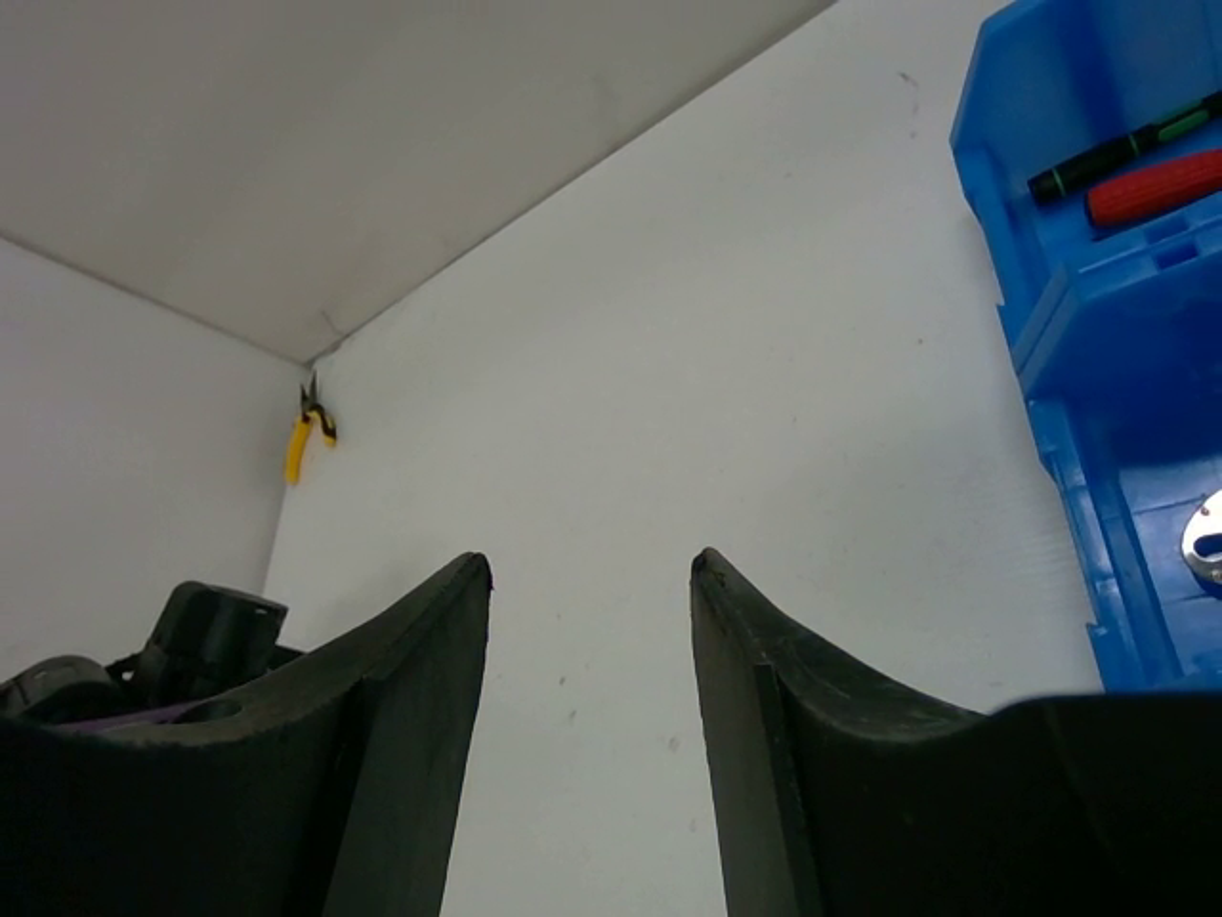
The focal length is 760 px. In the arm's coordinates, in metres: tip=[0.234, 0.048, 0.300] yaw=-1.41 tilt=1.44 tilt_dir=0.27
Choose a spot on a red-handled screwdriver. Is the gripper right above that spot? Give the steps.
Red-handled screwdriver: at (1148, 191)
Spot straight below the gripper: (1031, 743)
Offset right in the image: about 0.124 m
Offset up in the image: about 0.223 m
Image right, in the arm's axes = (cos(yaw), sin(yaw)) = (cos(-1.41), sin(-1.41)) = (0.160, -0.987)
Image up, in the arm's axes = (-sin(yaw), cos(yaw)) = (0.987, 0.160)
Move = offset right * image right + offset up * image up = 0.124 * (0.160, -0.987) + 0.223 * (0.987, 0.160) = (0.240, -0.087) m
New position = tip + move = (0.234, 0.048) + (0.240, -0.087) = (0.474, -0.039) m
Distance to move = sqrt(0.240^2 + (-0.087)^2) = 0.255 m
Lined up (within 0.02 m)? 0.255 >= 0.02, so no
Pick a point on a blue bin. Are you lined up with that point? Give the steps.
Blue bin: at (1110, 314)
Spot straight below the gripper: (1031, 743)
Offset right in the image: about 0.092 m
Offset up in the image: about 0.119 m
Image right, in the arm's axes = (cos(yaw), sin(yaw)) = (cos(-1.41), sin(-1.41)) = (0.160, -0.987)
Image up, in the arm's axes = (-sin(yaw), cos(yaw)) = (0.987, 0.160)
Move = offset right * image right + offset up * image up = 0.092 * (0.160, -0.987) + 0.119 * (0.987, 0.160) = (0.132, -0.072) m
New position = tip + move = (0.234, 0.048) + (0.132, -0.072) = (0.366, -0.024) m
Distance to move = sqrt(0.132^2 + (-0.072)^2) = 0.150 m
Lined up (within 0.02 m)? 0.150 >= 0.02, so no
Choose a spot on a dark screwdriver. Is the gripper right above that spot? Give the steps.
Dark screwdriver: at (1100, 161)
Spot straight below the gripper: (1031, 743)
Offset right in the image: about 0.113 m
Offset up in the image: about 0.254 m
Image right, in the arm's axes = (cos(yaw), sin(yaw)) = (cos(-1.41), sin(-1.41)) = (0.160, -0.987)
Image up, in the arm's axes = (-sin(yaw), cos(yaw)) = (0.987, 0.160)
Move = offset right * image right + offset up * image up = 0.113 * (0.160, -0.987) + 0.254 * (0.987, 0.160) = (0.269, -0.071) m
New position = tip + move = (0.234, 0.048) + (0.269, -0.071) = (0.503, -0.023) m
Distance to move = sqrt(0.269^2 + (-0.071)^2) = 0.278 m
Lined up (within 0.02 m)? 0.278 >= 0.02, so no
